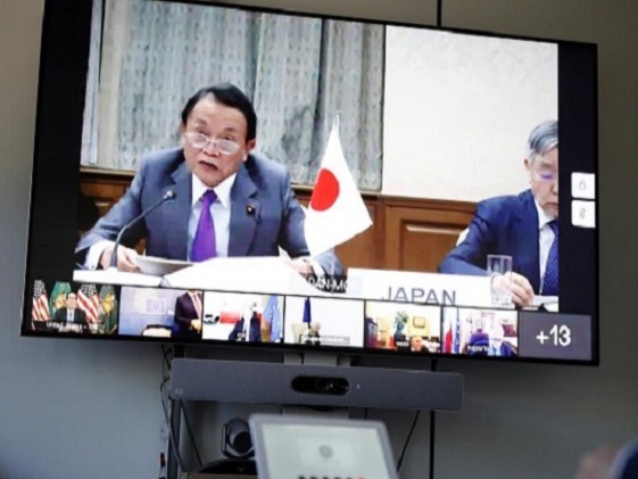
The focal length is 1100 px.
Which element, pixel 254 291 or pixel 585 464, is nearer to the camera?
pixel 585 464

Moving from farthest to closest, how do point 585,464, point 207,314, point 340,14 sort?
point 340,14
point 207,314
point 585,464

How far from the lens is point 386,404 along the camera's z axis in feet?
10.8

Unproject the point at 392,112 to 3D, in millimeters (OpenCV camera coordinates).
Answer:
(244, -420, 3619)

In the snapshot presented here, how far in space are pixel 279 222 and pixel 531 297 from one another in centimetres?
86

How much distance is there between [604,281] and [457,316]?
791 millimetres

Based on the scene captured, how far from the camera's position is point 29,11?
372cm

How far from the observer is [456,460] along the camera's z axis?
378 centimetres

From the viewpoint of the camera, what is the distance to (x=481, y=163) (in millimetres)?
3668

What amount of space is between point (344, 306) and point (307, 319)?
0.13 meters

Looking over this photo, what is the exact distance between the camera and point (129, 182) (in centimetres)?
339

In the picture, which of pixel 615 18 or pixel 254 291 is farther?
pixel 615 18

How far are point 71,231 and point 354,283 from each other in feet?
2.93

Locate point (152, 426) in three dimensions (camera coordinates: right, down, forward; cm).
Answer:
(-54, 61, 359)

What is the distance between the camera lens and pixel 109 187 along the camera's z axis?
3.37 metres

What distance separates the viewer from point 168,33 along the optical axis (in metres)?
3.49

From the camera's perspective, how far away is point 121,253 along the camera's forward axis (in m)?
3.33

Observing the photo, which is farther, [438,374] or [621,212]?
[621,212]

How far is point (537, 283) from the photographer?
3.60m

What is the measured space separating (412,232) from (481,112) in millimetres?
493

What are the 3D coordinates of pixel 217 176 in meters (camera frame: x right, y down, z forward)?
(-0.32, -0.20, 3.45)

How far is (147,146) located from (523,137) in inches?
49.6

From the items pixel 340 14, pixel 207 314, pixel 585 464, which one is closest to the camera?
pixel 585 464
